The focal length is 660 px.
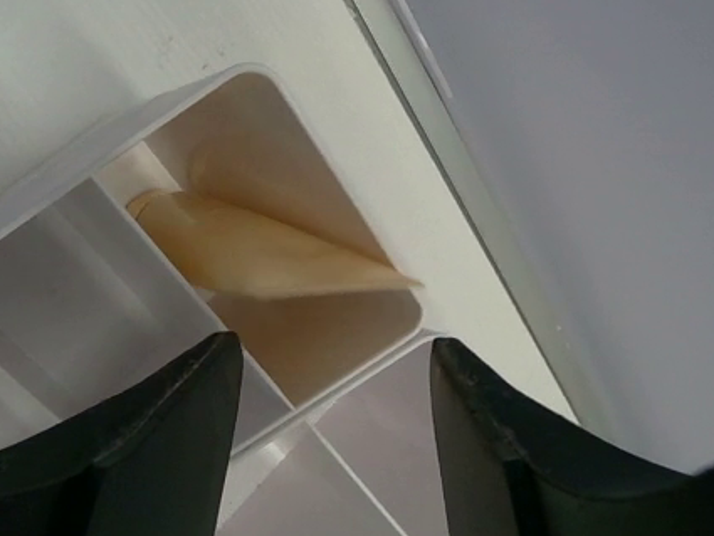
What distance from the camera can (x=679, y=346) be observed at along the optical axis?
39.2 centimetres

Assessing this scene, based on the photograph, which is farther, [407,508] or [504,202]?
[504,202]

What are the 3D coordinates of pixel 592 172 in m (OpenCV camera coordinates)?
(0.123, -0.050, 0.343)

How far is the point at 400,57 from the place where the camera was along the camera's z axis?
35.3 cm

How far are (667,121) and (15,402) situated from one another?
0.976 feet

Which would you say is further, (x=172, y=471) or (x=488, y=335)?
(x=488, y=335)

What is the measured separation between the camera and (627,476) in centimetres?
7.0

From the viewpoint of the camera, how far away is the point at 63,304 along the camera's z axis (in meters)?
0.267

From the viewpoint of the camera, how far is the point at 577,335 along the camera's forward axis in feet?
1.513

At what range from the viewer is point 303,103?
0.320 m

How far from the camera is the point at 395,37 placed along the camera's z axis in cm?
35.0

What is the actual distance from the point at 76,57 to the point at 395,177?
0.167 metres

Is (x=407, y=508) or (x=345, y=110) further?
(x=345, y=110)

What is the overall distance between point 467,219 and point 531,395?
13.1cm

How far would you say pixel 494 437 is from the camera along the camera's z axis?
86 millimetres

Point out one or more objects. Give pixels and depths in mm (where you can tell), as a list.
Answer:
- tube (267, 251): 193 mm
- box (217, 94)

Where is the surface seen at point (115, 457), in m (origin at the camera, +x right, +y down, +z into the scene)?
(-0.029, 0.023, 0.078)

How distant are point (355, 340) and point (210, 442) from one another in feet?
0.304
